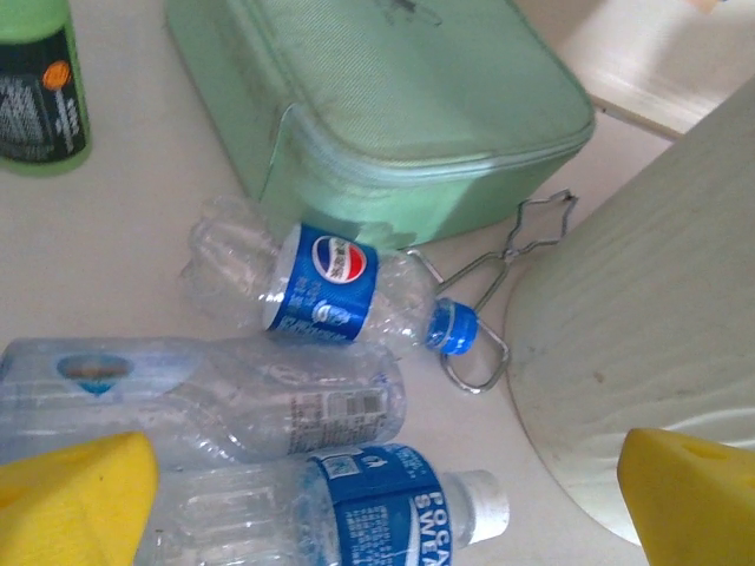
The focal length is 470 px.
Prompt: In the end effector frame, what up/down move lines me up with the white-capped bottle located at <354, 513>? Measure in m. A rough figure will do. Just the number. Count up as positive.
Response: -0.08

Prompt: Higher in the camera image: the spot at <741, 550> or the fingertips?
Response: the fingertips

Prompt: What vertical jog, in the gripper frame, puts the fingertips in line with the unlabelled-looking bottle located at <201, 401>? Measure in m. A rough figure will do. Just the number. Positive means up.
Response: -0.05

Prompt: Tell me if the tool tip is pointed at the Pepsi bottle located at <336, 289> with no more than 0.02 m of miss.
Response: no

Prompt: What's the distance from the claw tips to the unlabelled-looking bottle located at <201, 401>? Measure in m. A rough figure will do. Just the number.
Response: 0.11

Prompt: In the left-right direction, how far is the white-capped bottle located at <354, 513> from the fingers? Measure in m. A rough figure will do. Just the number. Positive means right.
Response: -0.01

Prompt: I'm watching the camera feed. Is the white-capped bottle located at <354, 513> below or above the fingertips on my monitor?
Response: below

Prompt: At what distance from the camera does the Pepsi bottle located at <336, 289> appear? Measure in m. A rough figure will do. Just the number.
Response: 0.22

